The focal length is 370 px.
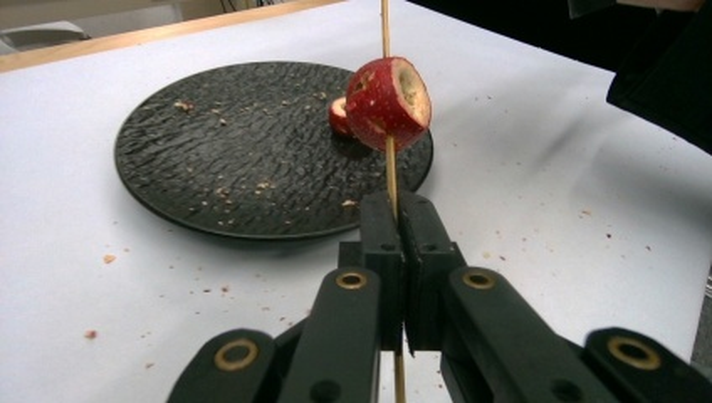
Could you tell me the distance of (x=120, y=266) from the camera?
0.614 ft

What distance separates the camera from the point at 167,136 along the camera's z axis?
243 millimetres

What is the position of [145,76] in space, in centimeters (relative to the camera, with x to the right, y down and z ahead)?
(-19.1, -11.4, 32.8)

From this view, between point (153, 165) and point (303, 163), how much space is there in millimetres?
90

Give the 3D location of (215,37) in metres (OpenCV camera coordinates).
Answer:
(-0.157, -0.183, 0.404)

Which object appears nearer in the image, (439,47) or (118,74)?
(118,74)

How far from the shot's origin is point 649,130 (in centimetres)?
34.2

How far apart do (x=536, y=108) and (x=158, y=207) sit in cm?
33.8

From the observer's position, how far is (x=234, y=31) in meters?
0.422

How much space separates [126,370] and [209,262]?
0.195 feet

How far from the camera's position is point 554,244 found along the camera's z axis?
8.92 inches

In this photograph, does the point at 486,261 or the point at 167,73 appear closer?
the point at 486,261

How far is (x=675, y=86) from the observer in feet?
0.754

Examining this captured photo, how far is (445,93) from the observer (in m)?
0.364

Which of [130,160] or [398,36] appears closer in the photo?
[130,160]

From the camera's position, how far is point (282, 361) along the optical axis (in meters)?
0.062

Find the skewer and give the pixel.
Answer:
(390, 172)

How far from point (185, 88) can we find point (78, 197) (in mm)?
112
